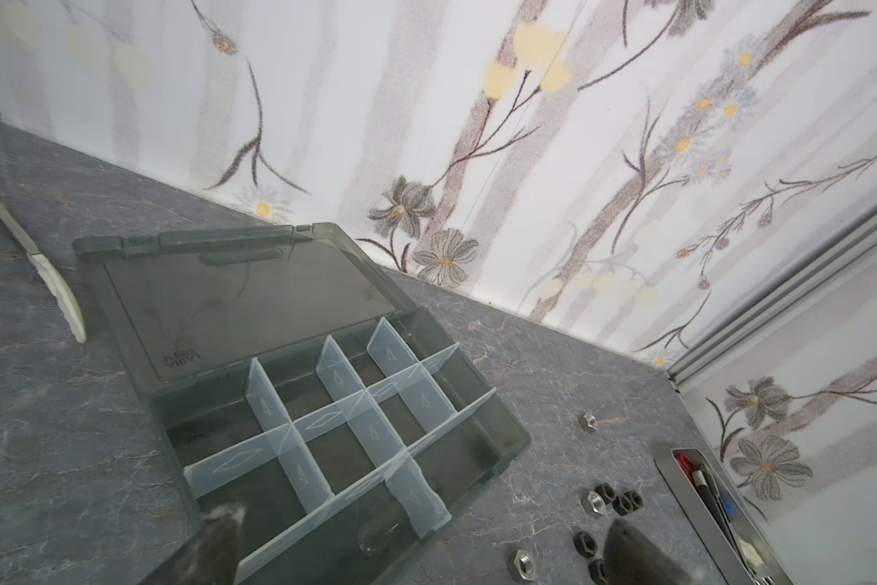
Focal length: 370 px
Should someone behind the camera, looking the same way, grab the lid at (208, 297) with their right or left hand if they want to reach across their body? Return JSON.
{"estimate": "right"}
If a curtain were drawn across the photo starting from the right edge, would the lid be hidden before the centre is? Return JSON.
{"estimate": "no"}
